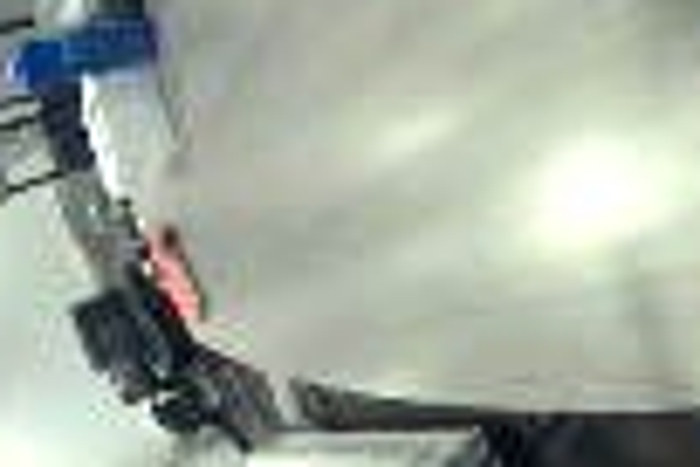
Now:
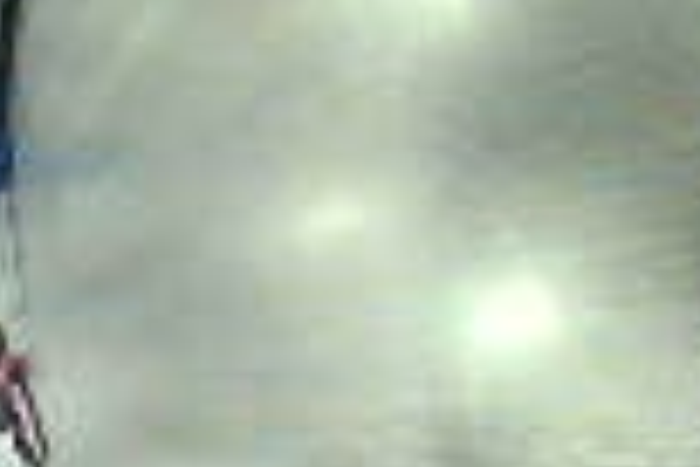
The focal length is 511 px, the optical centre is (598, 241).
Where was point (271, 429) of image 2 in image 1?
out of view
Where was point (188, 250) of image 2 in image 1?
out of view
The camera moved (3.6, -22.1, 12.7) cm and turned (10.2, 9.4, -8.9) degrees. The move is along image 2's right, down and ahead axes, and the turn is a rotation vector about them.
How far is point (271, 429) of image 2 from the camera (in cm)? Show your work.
In image 1: out of view, so can't triangulate
Depth ~ 17.9 cm
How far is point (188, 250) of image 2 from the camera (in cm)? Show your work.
In image 1: out of view, so can't triangulate
Depth ~ 19.1 cm
